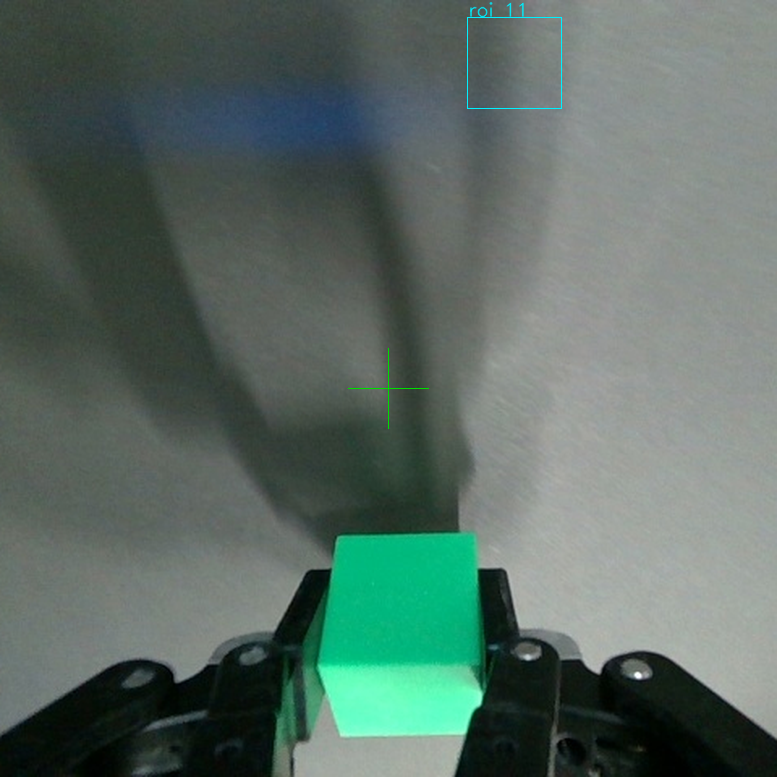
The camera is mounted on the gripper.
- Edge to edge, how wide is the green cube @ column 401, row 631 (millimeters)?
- about 34mm
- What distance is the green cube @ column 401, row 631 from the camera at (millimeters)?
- about 132mm
